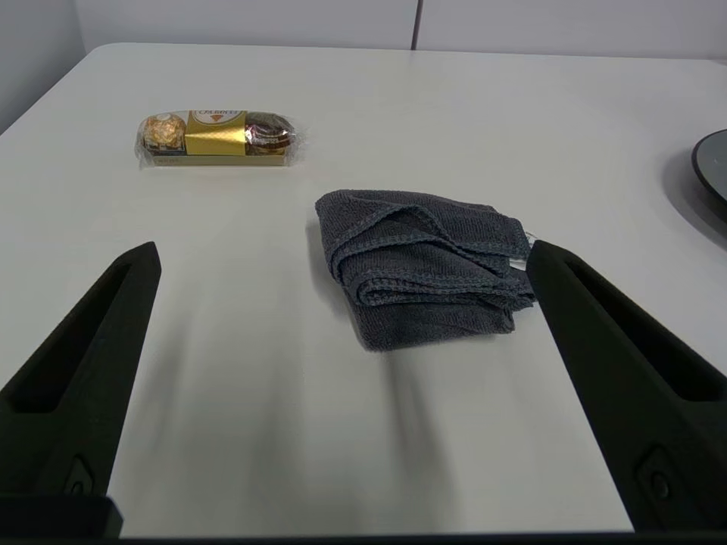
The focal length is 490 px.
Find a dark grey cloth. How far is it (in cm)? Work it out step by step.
Position in the image: (418, 247)
Edge pixels: (417, 193), (439, 340)
Size in the image = sqrt((439 - 417)^2 + (340 - 193)^2) = 149 px
Real size: about 7.6 cm
Depth = focal length * real size / size in the image = 490 * 7.6 / 149 = 25.0 cm
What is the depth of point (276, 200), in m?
0.34
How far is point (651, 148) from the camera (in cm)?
40.6
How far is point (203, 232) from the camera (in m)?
0.31
